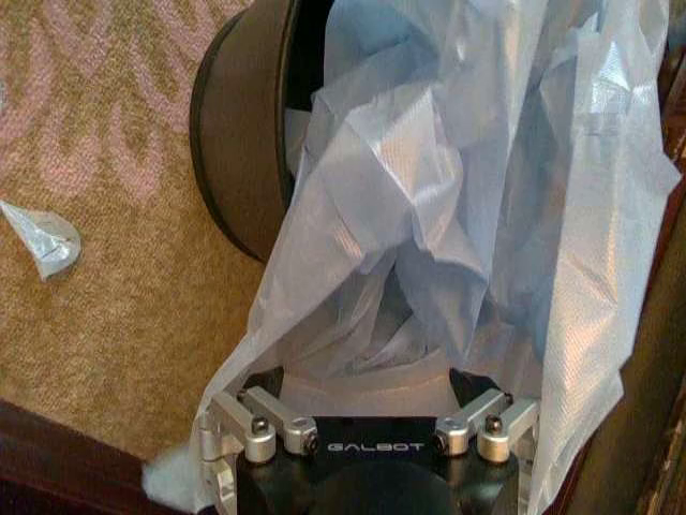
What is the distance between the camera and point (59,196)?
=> 31.7 centimetres
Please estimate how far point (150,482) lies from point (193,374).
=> 9.2 centimetres
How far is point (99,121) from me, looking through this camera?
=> 32.3 centimetres
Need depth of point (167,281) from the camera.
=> 37.4 centimetres
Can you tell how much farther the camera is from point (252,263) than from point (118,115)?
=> 9.0 centimetres
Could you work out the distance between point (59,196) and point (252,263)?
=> 18.8 centimetres
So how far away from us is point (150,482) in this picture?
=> 37.4 centimetres
